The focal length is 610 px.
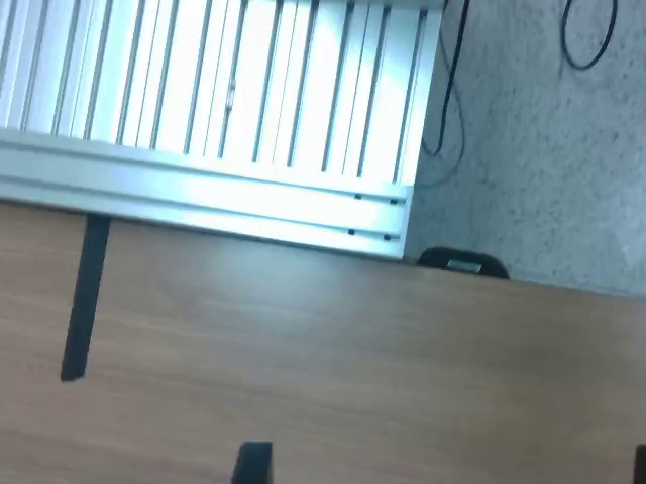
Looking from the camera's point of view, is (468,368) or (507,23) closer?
(468,368)

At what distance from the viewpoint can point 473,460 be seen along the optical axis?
0.54 m

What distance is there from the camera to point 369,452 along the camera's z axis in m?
0.55

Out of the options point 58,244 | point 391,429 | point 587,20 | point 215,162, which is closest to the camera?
point 215,162

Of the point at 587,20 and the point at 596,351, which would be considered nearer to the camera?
the point at 596,351

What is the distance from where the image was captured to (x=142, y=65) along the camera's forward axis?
539 mm

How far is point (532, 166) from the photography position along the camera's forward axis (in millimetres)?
1220

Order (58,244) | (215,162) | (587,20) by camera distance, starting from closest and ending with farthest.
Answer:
(215,162)
(58,244)
(587,20)

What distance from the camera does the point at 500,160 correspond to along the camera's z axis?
1.23 metres

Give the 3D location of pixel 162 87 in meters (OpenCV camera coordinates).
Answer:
(-0.138, -0.135, 0.535)

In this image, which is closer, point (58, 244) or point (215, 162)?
point (215, 162)

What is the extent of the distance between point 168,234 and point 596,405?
1.347ft

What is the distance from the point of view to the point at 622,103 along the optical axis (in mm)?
1207

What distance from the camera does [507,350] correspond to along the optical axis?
0.54 metres

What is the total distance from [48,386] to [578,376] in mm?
483

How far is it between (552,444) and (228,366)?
292 millimetres

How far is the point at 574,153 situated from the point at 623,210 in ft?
0.46

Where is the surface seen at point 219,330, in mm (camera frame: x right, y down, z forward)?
(-95, 80, 574)

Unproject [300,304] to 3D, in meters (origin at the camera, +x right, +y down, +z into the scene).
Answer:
(-0.020, 0.055, 0.567)

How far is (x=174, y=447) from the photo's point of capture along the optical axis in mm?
573

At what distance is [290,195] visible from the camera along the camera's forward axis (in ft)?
1.68

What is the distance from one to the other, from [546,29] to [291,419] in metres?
1.01

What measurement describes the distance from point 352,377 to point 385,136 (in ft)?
0.71
